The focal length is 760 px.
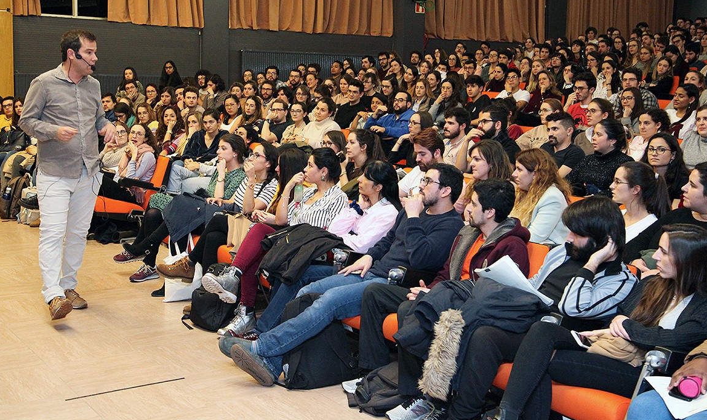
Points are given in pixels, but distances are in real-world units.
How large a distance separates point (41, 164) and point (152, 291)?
1.14m

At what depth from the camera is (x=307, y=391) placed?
10.5 ft

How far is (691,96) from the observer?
5.68 metres

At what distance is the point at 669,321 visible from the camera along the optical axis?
8.06 ft

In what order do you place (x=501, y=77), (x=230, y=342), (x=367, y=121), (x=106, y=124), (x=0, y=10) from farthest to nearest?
(x=0, y=10) → (x=501, y=77) → (x=367, y=121) → (x=106, y=124) → (x=230, y=342)

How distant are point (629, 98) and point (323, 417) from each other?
389 cm

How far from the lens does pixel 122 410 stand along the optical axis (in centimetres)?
295

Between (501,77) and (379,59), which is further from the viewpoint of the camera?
(379,59)

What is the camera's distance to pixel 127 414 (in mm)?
2913

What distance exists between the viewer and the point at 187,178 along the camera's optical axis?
5668 mm

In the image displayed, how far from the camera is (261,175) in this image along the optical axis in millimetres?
4501

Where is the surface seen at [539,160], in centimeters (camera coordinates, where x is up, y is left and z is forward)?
(24, -89, 360)

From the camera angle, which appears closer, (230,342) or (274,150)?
(230,342)

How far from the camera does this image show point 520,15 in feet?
43.8

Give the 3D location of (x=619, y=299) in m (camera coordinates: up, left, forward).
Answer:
(-0.32, -0.94, 2.66)

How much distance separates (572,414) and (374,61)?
9.81 metres

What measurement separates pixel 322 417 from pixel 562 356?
962 mm

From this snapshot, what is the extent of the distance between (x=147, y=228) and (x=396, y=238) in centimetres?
215

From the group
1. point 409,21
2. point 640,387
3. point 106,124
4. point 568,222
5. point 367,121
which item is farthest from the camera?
point 409,21

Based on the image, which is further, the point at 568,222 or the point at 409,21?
the point at 409,21

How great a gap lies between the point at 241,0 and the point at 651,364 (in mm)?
10208

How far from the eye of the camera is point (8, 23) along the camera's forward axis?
33.1 ft

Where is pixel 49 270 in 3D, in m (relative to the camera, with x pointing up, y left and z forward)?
(-0.32, 1.59, 3.98)
